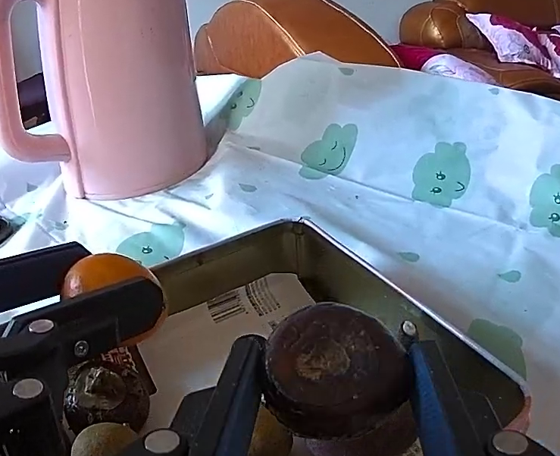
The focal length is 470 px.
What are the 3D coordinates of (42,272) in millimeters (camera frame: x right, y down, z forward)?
(-89, 16, 157)

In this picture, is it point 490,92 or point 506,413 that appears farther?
point 490,92

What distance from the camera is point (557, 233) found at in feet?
0.902

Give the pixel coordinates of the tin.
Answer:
[470,356]

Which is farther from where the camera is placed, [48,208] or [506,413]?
[48,208]

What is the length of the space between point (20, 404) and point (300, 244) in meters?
0.173

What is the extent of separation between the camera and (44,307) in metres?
0.119

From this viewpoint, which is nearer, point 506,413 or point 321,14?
point 506,413

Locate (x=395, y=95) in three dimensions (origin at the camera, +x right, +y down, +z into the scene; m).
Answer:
(0.098, -0.115, 0.382)

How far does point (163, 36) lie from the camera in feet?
1.112

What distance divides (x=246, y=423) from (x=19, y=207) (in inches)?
14.54

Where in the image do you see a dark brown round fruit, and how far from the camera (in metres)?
[336, 365], 0.104 metres

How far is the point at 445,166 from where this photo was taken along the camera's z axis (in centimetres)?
34.2

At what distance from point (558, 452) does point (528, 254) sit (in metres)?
0.143

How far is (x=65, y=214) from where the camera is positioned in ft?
1.163

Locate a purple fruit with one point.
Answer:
[364,443]

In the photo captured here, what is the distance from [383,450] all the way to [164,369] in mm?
110

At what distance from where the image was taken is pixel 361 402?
0.097 metres

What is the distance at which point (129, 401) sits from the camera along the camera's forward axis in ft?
0.564

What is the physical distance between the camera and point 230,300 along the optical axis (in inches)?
9.37
